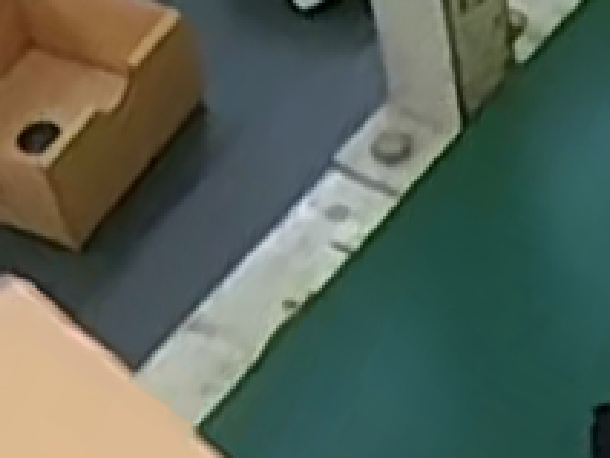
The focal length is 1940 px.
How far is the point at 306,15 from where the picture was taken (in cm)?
88.4

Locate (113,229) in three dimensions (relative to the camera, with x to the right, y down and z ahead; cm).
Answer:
(-7.9, 0.0, 82.4)

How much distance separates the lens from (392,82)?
0.812 metres

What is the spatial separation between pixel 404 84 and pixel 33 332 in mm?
340

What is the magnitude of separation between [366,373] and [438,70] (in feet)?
0.446

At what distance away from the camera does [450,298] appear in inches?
30.28

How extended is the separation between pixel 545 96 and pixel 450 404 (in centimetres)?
17.4

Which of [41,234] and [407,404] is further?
[41,234]

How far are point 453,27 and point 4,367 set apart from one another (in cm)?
32.7

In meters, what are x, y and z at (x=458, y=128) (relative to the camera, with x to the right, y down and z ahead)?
(0.064, -0.042, 0.804)

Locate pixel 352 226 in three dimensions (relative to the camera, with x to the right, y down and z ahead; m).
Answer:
(0.019, -0.001, 0.787)

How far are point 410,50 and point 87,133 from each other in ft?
0.438

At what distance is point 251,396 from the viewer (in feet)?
2.386

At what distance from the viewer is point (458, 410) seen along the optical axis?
0.718 meters

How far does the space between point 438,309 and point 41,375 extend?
30.1cm

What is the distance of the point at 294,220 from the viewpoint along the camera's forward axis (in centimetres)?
79.3

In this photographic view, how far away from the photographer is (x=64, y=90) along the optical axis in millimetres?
885

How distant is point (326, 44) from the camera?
0.869 m

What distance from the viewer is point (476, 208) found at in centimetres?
80.2
